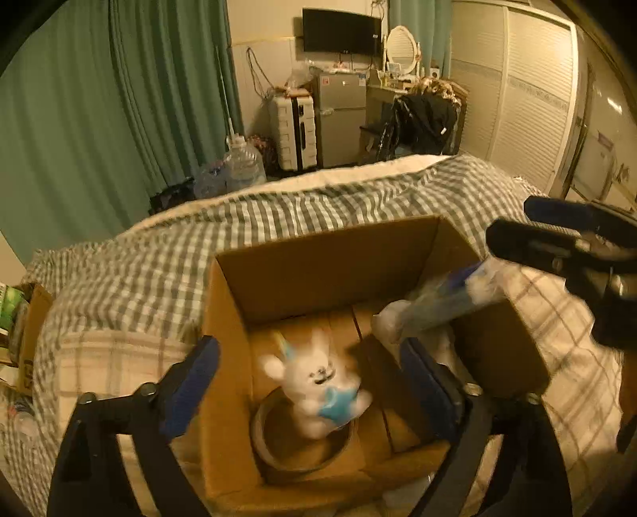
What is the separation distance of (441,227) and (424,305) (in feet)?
0.30

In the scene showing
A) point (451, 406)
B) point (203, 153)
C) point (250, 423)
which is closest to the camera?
point (451, 406)

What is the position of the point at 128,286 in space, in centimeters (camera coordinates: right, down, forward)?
(-21.1, 1.7, 22.9)

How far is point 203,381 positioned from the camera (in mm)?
86

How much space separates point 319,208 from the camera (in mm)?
385

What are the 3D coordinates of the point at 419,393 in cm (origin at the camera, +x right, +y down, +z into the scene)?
(4.5, 4.9, 8.3)

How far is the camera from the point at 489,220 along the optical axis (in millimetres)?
265

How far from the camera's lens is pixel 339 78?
1374mm

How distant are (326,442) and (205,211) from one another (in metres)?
0.35

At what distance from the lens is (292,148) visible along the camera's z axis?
164.7 cm

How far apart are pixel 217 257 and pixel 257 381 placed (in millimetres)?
125

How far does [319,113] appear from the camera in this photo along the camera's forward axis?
59.80 inches

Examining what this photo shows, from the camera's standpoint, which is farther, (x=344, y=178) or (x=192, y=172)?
(x=192, y=172)

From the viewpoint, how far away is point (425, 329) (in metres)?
0.18

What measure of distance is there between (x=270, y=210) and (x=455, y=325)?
30.1 centimetres

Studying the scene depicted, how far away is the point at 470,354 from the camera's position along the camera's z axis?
0.597 ft

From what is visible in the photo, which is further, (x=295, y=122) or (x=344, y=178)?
(x=295, y=122)

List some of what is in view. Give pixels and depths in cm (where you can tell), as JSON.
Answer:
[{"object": "round brown ring-shaped bowl", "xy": [298, 441]}, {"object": "open brown cardboard box", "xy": [338, 278], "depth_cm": 23.7}]
